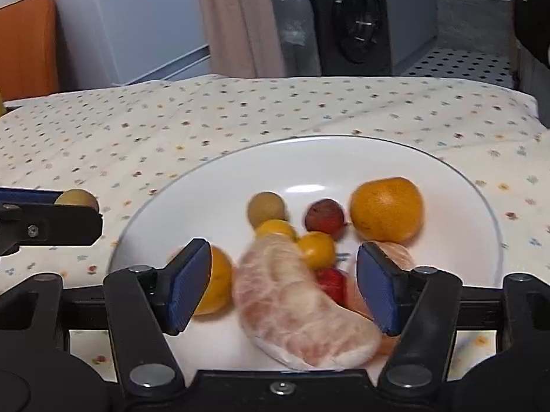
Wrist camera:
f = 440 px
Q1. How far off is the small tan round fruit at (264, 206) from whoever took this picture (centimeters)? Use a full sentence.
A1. The camera sees the small tan round fruit at (264, 206) at a depth of 26.8 centimetres.

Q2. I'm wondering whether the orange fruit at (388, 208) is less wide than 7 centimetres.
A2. yes

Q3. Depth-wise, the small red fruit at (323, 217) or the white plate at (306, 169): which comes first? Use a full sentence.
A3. When the small red fruit at (323, 217) and the white plate at (306, 169) are compared by distance to the camera, the closer is the small red fruit.

